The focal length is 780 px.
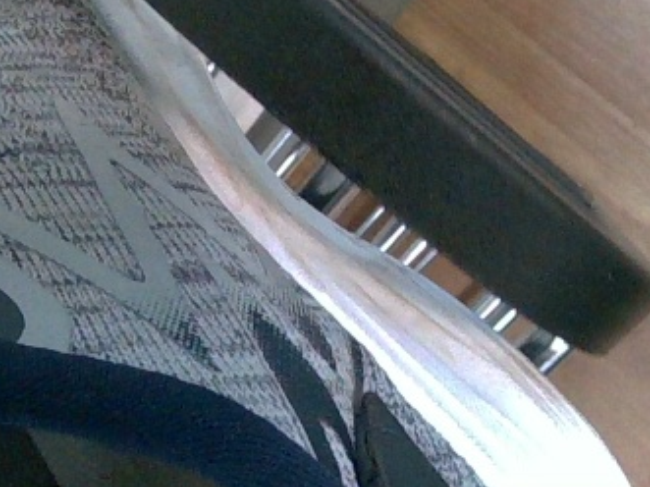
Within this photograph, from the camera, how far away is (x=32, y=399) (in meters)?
0.07

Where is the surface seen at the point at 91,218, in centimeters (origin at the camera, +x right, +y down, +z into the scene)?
(-2.9, -0.3, 9.6)

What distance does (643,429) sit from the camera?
0.67 metres

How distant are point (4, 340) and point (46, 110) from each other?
0.05 m

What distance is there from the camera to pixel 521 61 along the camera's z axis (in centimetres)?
67.7

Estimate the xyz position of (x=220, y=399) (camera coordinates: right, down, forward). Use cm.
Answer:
(-1.0, 1.5, 7.2)

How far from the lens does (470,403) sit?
12.4 centimetres

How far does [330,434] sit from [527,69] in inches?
25.15

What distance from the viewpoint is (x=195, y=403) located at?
71 mm

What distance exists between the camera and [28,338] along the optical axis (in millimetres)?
79

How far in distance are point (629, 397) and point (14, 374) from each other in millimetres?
680

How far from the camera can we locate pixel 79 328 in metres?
0.08

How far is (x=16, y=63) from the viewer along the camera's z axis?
123 millimetres

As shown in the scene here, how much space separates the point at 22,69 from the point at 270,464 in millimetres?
83

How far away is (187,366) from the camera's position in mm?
81

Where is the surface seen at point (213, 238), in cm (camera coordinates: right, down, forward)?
(-1.5, -0.1, 10.2)

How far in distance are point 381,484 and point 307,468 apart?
11mm
